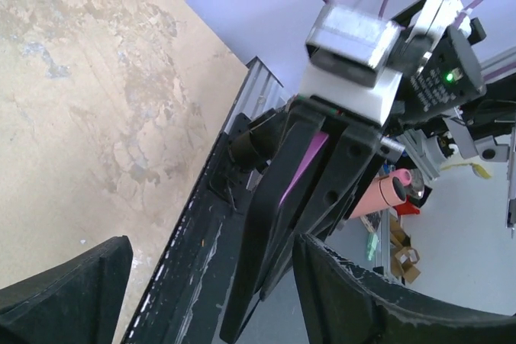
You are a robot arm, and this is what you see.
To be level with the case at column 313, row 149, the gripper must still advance 7.0cm.
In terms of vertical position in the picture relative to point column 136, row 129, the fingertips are further down.
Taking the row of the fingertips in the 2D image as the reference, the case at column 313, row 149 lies above it.
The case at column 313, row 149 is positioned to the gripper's right.
